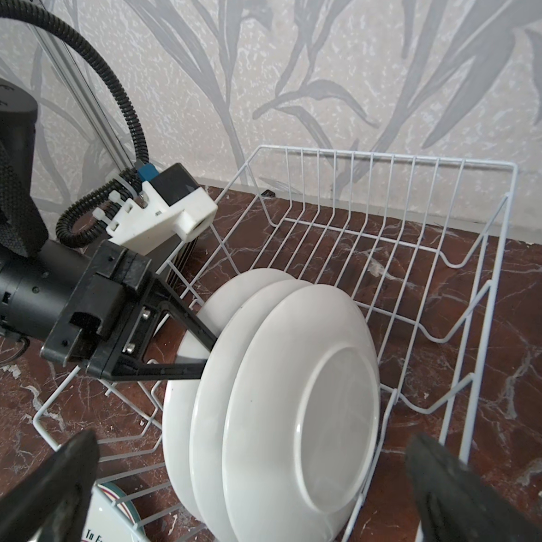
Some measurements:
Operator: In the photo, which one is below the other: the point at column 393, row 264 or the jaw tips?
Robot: the jaw tips
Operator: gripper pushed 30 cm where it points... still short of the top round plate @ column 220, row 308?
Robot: no
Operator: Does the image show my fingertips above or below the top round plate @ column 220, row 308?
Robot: below
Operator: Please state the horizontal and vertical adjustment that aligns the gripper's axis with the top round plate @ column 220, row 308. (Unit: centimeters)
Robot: 1.8 cm to the left and 4.6 cm down
